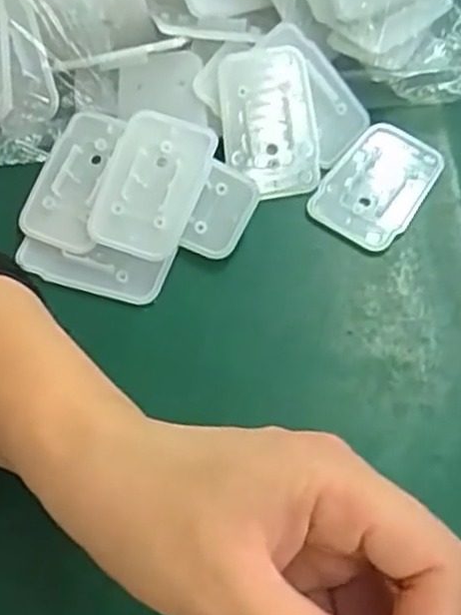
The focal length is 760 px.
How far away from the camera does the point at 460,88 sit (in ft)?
1.232

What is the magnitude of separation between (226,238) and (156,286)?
0.039 meters

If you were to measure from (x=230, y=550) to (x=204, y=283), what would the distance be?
176 millimetres

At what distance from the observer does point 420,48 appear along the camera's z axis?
1.261ft

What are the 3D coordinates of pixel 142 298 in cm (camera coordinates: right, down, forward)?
(-4.0, -0.4, 33.8)

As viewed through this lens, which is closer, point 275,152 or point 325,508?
point 325,508

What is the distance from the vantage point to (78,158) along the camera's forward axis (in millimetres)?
356

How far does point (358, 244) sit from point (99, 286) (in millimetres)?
122

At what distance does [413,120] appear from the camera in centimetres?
39.8

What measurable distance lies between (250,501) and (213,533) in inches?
0.49

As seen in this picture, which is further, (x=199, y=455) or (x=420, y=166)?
(x=420, y=166)

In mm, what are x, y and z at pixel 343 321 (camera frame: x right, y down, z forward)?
(50, 6, 339)

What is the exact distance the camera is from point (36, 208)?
0.352 meters

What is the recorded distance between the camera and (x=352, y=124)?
380 millimetres

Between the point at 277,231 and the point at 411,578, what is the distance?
201 millimetres

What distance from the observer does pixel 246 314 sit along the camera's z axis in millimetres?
344

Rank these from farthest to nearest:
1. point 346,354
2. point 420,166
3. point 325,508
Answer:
point 420,166 → point 346,354 → point 325,508

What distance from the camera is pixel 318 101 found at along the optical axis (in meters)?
0.372

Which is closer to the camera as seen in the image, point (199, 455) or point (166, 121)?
point (199, 455)

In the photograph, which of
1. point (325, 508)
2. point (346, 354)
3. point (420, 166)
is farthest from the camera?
point (420, 166)

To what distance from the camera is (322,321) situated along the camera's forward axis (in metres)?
0.341

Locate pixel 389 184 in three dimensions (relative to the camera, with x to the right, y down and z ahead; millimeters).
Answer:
(76, -59, 366)

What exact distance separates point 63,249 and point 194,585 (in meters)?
0.193
